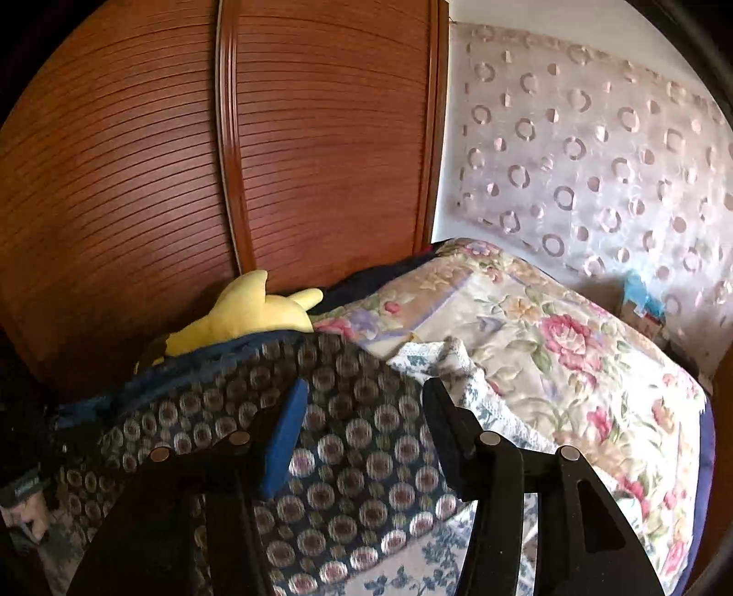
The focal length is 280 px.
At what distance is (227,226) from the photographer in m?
0.626

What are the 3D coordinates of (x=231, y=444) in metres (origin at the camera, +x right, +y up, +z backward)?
(-0.039, -0.038, -0.073)

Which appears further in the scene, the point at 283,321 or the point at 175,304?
the point at 175,304

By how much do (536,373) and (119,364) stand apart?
1108 millimetres

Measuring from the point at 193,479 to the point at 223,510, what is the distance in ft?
0.052

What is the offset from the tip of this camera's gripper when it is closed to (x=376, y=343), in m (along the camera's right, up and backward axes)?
(0.031, -0.027, -0.508)

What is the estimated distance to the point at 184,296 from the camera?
63.4 centimetres

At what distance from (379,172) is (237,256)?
0.510 m

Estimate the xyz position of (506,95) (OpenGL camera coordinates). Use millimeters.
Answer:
(858, 1301, -1155)

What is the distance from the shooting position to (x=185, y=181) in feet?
1.625

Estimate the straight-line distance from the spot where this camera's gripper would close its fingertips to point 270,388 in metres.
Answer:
0.142

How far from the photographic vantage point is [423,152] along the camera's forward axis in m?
0.898

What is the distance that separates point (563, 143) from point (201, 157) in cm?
167.9

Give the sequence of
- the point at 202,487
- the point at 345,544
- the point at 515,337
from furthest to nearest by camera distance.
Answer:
1. the point at 515,337
2. the point at 345,544
3. the point at 202,487

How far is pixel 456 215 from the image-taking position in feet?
6.037

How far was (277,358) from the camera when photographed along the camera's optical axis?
267 millimetres

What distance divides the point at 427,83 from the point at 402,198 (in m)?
0.453

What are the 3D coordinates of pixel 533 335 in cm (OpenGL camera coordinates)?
(50.1, -6.0, -72.9)

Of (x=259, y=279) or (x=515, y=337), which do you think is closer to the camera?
(x=259, y=279)

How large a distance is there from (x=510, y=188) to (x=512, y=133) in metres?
0.357

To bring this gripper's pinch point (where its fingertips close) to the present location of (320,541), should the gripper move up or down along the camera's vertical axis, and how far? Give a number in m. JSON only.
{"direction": "down", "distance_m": 0.133}

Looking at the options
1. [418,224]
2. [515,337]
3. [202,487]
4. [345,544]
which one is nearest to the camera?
[202,487]

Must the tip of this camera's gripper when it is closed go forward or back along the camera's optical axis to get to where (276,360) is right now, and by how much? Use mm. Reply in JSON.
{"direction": "forward", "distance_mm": 137}

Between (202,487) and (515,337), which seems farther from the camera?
(515,337)

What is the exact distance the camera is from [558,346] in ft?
2.281

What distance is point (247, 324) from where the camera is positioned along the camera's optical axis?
18.71 inches

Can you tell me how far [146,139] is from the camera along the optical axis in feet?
1.242
